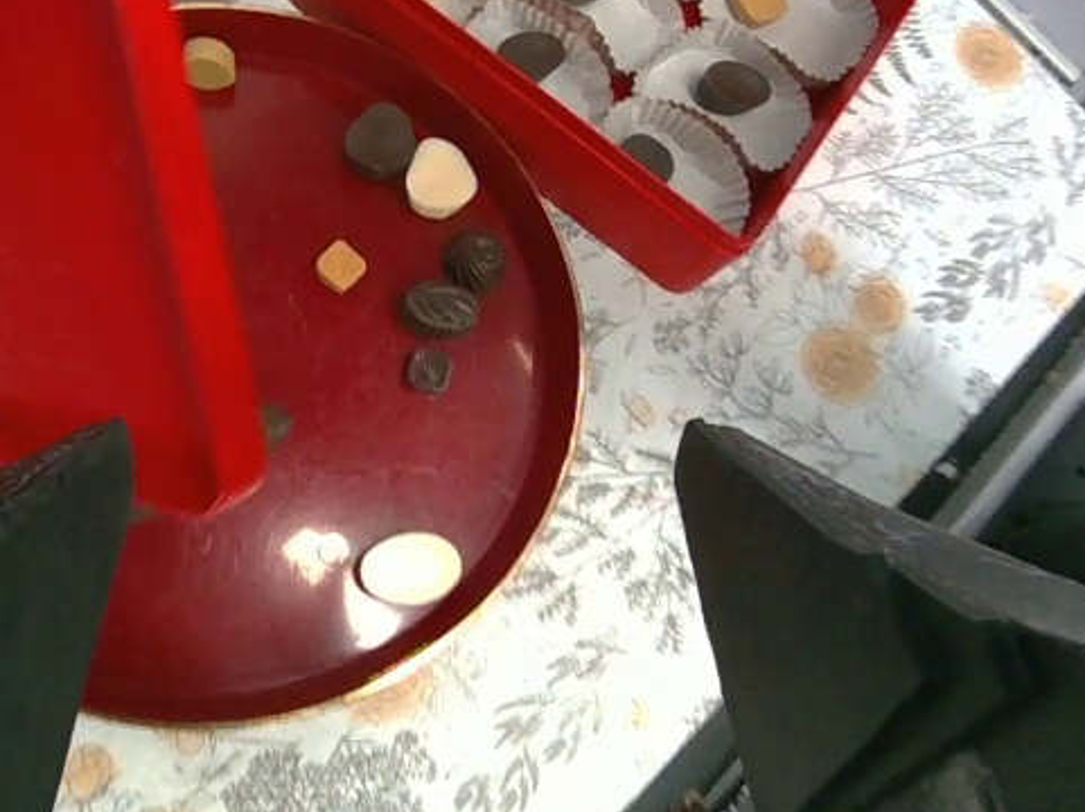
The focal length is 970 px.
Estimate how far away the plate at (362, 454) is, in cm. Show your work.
Actual size ~ 28.0 cm
Edge pixels: (311, 707), (400, 57)
Size in the image = sqrt((400 - 311)**2 + (707 - 57)**2) = 656 px
Distance = focal length * actual size / size in the image = 970 * 28.0 / 656 = 41.4 cm
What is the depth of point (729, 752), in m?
0.419
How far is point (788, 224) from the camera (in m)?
0.485
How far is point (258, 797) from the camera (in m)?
0.371
